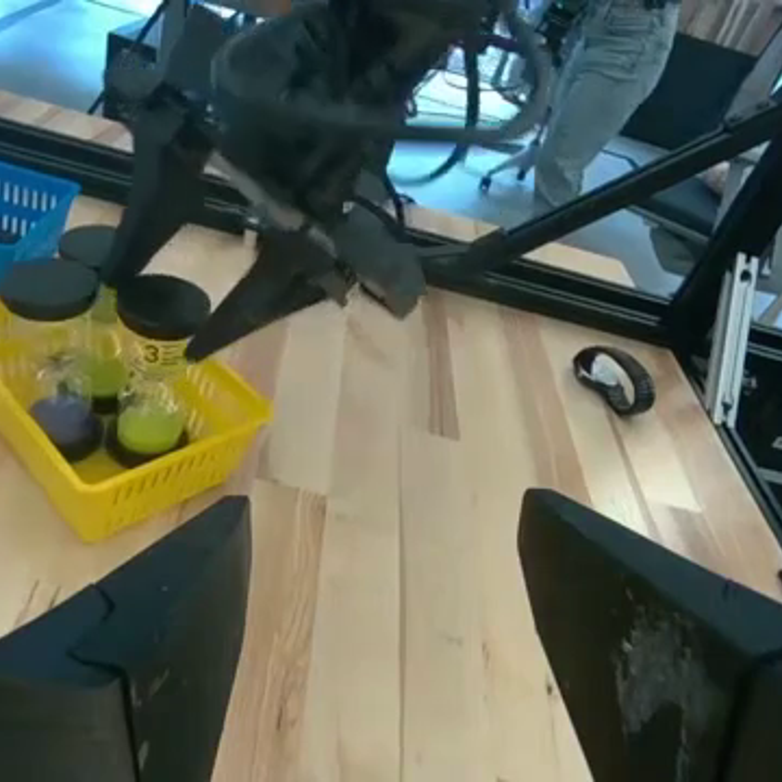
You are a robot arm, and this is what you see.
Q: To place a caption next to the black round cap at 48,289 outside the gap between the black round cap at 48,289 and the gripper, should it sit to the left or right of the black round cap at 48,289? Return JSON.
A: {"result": "left"}
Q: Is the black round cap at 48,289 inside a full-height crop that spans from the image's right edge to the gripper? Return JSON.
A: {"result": "no"}
